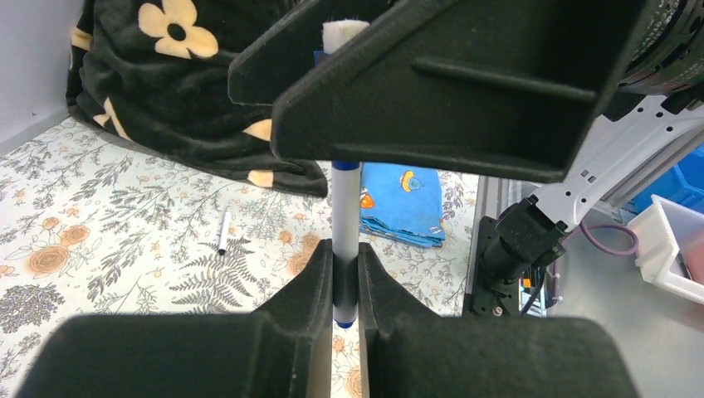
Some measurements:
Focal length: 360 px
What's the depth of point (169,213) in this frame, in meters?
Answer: 0.512 meters.
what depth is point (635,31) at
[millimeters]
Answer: 82 millimeters.
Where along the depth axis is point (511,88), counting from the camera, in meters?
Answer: 0.091 meters.
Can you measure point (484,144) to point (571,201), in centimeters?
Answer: 40.7 centimeters.
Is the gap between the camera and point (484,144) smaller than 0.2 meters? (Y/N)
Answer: Y.
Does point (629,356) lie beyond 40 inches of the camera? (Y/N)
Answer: N.
